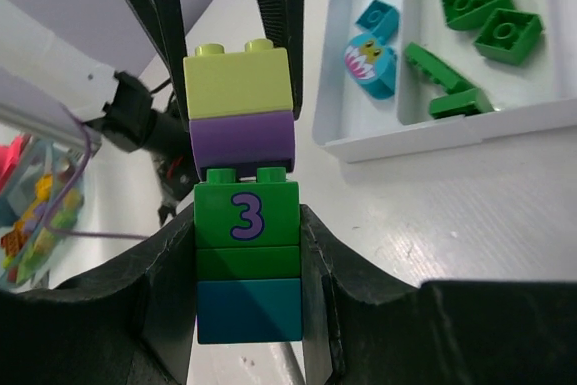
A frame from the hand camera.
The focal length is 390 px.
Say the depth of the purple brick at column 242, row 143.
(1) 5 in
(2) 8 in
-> 1
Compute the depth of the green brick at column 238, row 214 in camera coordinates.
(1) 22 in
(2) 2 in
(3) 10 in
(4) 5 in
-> 4
